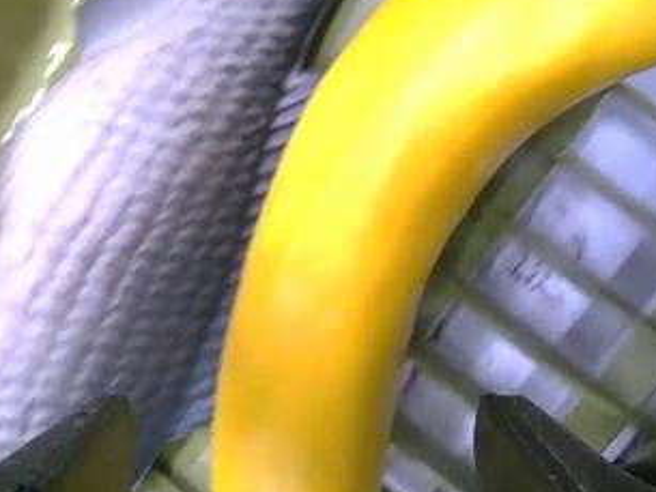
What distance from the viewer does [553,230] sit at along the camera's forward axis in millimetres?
181

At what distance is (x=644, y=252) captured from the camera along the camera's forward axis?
0.176m

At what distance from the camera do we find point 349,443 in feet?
0.530

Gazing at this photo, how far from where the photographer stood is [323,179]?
6.04 inches

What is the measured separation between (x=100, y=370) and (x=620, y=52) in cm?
11.0

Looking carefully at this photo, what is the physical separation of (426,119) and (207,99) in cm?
4.9

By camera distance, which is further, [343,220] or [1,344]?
[1,344]

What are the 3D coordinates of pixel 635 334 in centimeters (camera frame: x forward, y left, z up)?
(17.8, -5.9, -1.7)

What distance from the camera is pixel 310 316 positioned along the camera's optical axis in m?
0.155

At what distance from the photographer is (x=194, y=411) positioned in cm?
19.4

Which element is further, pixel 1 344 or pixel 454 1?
pixel 1 344

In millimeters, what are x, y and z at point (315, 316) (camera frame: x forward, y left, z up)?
(155, 2, -12)

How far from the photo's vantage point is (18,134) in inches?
7.24

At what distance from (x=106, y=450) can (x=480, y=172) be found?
75mm

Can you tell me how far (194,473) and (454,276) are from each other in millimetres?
79

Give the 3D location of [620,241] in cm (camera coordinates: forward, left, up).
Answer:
(17.7, -5.6, 0.1)

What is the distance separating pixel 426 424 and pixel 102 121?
0.291 ft

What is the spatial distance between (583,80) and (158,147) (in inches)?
3.07

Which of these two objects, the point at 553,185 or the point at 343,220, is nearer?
the point at 343,220

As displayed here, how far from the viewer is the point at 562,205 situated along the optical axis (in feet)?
0.590

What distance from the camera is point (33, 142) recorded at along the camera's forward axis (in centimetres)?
18.0
